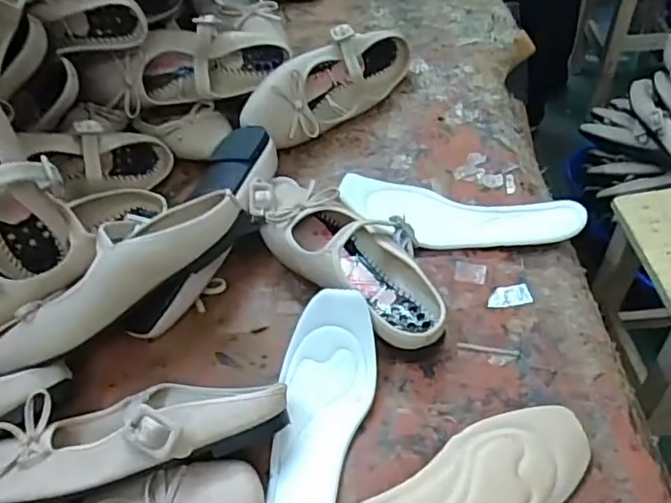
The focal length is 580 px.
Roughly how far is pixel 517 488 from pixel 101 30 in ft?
1.963

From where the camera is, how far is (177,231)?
450mm

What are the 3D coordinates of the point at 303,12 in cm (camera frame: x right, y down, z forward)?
(-4.9, -36.7, 89.0)

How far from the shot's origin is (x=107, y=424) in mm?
453

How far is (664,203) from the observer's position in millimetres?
828

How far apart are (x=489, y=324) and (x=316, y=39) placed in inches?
20.82

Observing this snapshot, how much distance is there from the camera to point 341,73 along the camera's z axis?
69.7 centimetres

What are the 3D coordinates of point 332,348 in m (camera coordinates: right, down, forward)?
(-0.002, 0.077, 0.465)

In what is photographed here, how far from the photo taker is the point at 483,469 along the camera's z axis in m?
0.396

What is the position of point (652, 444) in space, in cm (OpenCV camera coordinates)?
(22.8, 13.9, 41.1)

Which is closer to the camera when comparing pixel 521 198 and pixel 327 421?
pixel 327 421

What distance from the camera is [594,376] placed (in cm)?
44.7

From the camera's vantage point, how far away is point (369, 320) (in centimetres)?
45.9

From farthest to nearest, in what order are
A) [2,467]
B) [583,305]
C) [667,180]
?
[667,180] > [583,305] > [2,467]

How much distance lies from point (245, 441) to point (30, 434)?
16.1cm

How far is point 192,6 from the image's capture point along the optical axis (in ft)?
2.391

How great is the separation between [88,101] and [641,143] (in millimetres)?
982

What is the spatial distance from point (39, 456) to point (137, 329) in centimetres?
13.2

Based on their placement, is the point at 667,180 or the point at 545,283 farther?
the point at 667,180

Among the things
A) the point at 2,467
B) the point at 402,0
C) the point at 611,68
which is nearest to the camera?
the point at 2,467

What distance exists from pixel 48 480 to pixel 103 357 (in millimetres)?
137

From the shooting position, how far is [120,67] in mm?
653

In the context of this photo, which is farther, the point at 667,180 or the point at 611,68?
the point at 611,68
